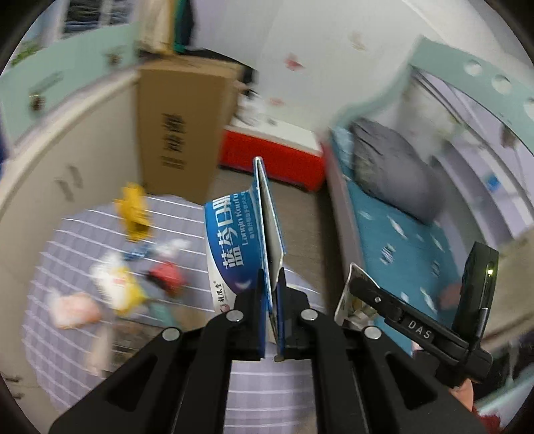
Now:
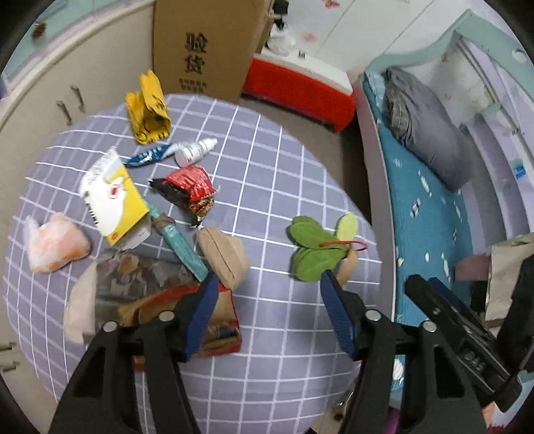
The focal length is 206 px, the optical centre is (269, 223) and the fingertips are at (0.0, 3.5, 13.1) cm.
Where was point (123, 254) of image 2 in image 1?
[129, 321]
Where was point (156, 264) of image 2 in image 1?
[150, 329]
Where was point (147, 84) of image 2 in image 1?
[130, 196]
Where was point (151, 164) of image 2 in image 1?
[140, 258]
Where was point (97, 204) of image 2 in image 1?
[111, 288]
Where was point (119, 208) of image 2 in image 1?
[126, 294]
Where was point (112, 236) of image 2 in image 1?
[124, 311]
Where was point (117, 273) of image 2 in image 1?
[124, 333]
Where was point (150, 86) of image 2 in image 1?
[132, 198]
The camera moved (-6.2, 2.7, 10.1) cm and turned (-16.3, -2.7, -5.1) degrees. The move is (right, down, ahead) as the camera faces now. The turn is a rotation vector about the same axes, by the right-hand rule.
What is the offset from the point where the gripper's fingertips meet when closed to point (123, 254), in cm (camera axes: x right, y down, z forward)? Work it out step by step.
Same point in image 1: (129, 321)
Lens distortion: too large to triangulate
Depth ≈ 16.4 cm
Right of the camera ≈ -14.4 cm
Down from the camera ≈ 3.1 cm
Offset = (right, down, depth) − fingertips = (-14.4, 3.1, 16.4) − (0.0, 3.5, 13.1) = (-14.4, -0.4, 3.3) cm
Is that point where the fingertips would close? no
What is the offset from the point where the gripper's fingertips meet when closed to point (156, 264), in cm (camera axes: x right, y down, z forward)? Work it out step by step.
Same point in image 1: (150, 329)
Lens distortion: too large to triangulate
Depth ≈ 17.8 cm
Right of the camera ≈ -11.2 cm
Down from the camera ≈ 4.1 cm
Offset = (right, down, depth) − fingertips = (-11.2, 4.1, 17.8) − (0.0, 3.5, 13.1) = (-11.2, 0.6, 4.7) cm
Is that point where the fingertips would close? no
